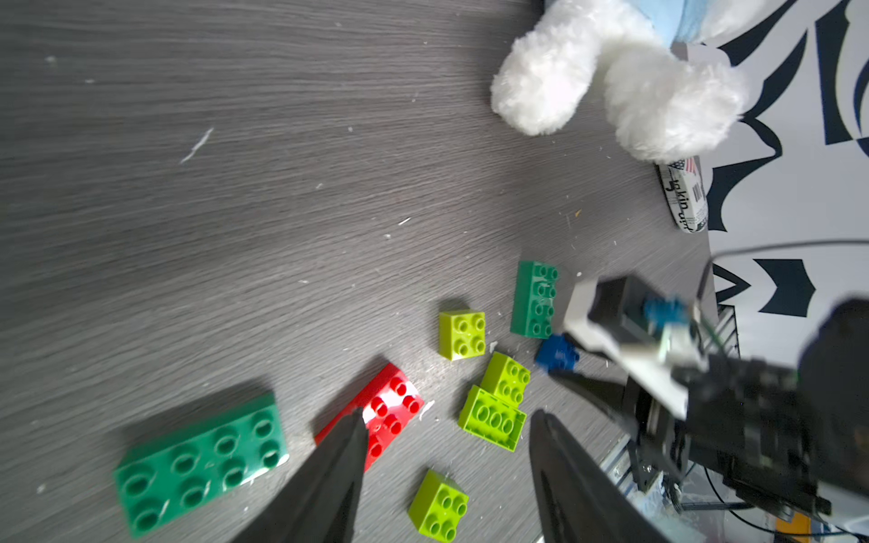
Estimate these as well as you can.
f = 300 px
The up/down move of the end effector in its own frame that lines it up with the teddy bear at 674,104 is 8.4 cm up.
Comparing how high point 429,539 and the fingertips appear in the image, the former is lower.
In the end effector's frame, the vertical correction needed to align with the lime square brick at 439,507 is 15.8 cm down.
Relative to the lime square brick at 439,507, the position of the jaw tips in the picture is higher.
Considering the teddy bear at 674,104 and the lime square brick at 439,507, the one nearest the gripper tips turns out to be the lime square brick.
